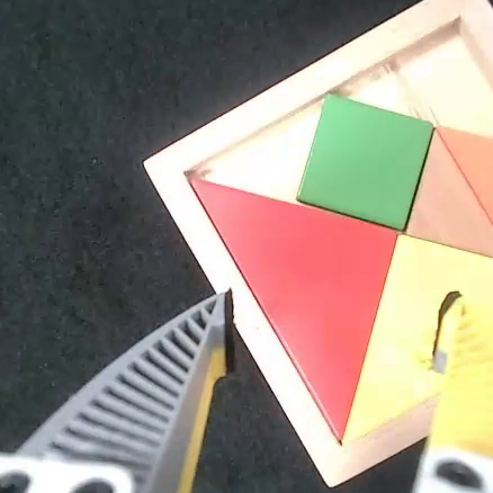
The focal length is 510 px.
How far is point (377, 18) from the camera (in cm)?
16.9
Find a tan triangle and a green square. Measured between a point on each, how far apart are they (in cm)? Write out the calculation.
Tan triangle: pixel (450, 221), depth ≈ 16.0 cm
Green square: pixel (365, 159), depth ≈ 16.1 cm
Difference across the image ≈ 3.3 cm
Depth difference = 16.1 - 16.0 = 0.1 cm
Total distance = sqrt(difference across the image^2 + depth difference^2) = sqrt(3.3^2 + 0.1^2) = 3.3 cm
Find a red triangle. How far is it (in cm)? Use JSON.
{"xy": [305, 272], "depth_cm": 16.2}
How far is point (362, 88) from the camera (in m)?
0.168
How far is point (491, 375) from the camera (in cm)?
9.5
